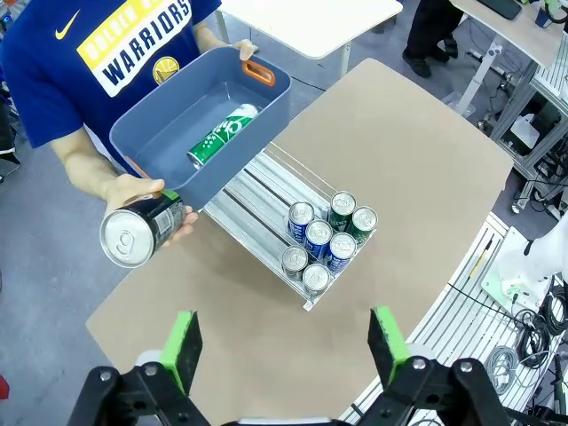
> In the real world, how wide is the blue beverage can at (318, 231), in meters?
It's about 0.046 m across.
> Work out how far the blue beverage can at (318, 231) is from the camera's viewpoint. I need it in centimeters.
61.0 cm or so.
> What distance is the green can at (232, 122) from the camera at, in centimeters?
Roughly 56.2 cm.
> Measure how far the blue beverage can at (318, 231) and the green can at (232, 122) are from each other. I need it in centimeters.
Around 26.1 cm, point to point.
